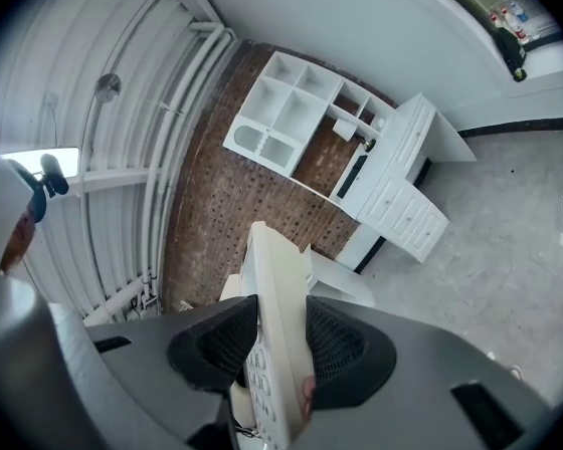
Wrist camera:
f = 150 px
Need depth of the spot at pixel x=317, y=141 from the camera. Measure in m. It's roughly 1.401 m from the lens.
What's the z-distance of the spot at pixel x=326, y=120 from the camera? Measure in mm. 1319 mm, roughly.
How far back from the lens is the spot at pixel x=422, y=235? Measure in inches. It's about 34.2 in away.
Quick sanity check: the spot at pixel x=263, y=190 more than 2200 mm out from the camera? no
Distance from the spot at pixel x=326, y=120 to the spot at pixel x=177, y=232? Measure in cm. They're about 238.2 cm apart.
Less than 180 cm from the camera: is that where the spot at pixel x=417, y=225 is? yes
